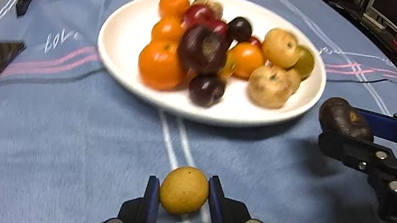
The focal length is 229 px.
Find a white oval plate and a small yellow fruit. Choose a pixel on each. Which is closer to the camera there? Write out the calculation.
White oval plate: at (123, 37), depth ≈ 24.5 cm
Small yellow fruit: at (183, 189), depth ≈ 11.0 cm
Compare the depths: 11.0 < 24.5
Closer to the camera: small yellow fruit
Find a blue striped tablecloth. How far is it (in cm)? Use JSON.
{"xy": [33, 156], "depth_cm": 15.5}
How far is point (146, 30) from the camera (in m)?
0.271
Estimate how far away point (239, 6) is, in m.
0.308
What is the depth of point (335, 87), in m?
0.247
